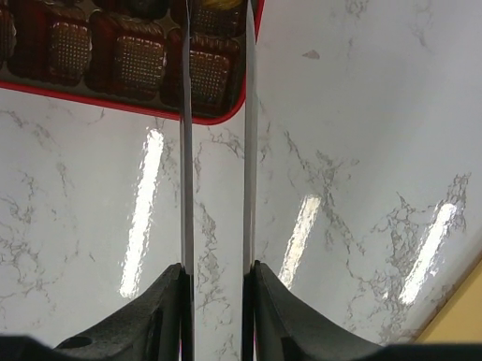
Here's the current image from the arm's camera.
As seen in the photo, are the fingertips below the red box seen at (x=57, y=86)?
yes
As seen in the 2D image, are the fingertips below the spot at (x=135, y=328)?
no
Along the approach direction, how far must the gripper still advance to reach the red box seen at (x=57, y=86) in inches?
approx. 4.3 in
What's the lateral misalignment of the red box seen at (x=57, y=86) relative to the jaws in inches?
3.5 in left
